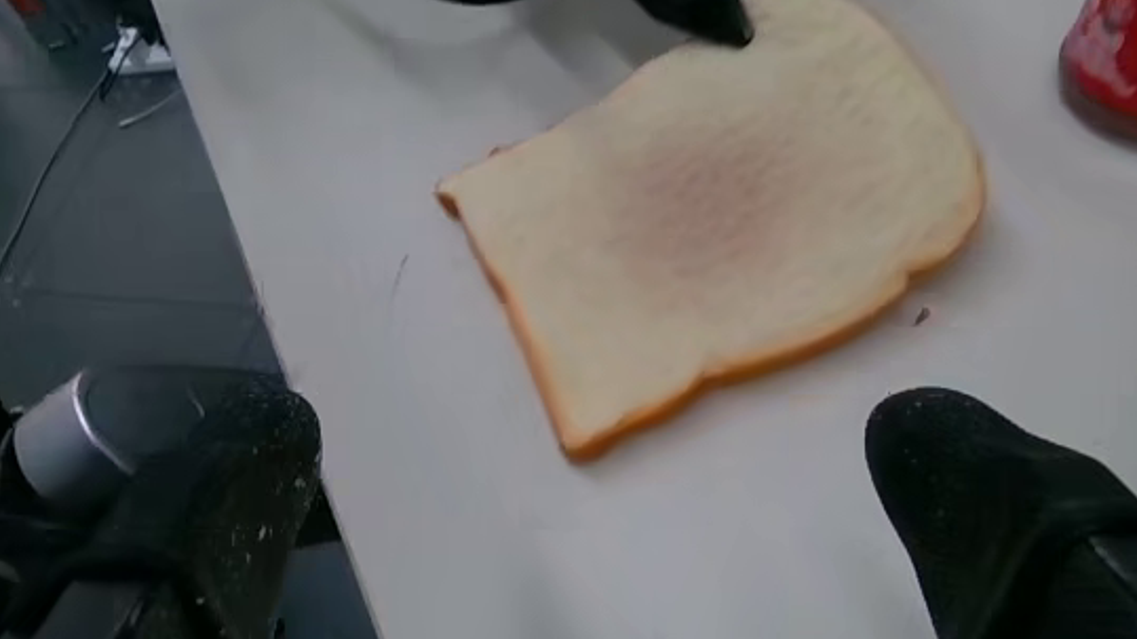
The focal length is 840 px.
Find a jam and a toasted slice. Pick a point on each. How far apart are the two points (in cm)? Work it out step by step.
Jam: at (1125, 64), depth ≈ 23.2 cm
Toasted slice: at (722, 218), depth ≈ 24.9 cm
Offset in the image plane ≈ 11.8 cm
Depth offset = 24.9 - 23.2 = 1.7 cm
Total distance = sqrt(offset in the image plane^2 + depth offset^2) = sqrt(11.8^2 + 1.7^2) = 11.9 cm
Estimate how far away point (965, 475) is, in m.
0.081
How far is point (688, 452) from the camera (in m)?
0.225
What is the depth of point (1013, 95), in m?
0.264
